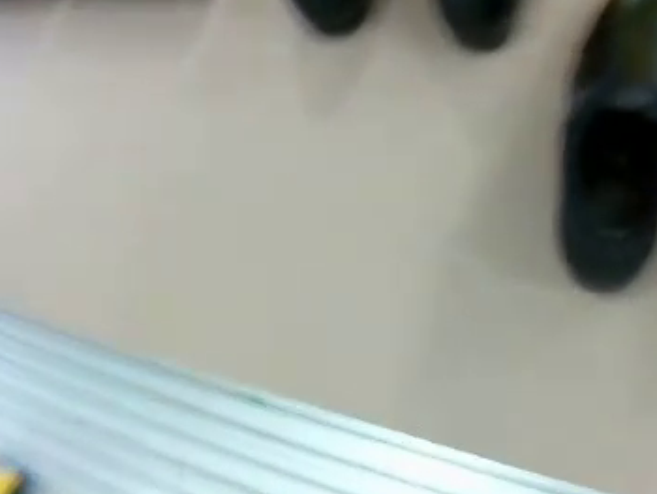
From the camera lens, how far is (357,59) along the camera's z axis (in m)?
0.60

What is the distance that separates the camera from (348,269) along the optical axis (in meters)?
0.55

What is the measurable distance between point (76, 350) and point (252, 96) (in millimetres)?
393

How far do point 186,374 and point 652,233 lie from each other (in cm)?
51.4

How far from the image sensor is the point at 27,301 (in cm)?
65.5

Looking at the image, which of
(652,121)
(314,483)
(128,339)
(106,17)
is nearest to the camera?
(652,121)

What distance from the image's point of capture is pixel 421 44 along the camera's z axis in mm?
580

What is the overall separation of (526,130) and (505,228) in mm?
84

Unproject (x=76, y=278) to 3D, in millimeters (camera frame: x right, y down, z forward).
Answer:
(-247, 27, 638)

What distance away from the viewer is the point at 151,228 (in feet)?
2.04

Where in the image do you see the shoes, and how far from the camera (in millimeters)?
[620, 136], 425 millimeters

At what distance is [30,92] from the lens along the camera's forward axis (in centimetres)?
73.6

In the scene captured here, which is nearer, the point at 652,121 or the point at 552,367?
the point at 652,121

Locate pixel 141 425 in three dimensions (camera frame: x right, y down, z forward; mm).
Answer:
(-213, 197, 732)

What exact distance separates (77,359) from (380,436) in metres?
0.39

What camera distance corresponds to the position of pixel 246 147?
0.61 meters

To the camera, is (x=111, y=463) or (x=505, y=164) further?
(x=111, y=463)

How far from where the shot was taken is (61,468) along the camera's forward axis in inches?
29.75
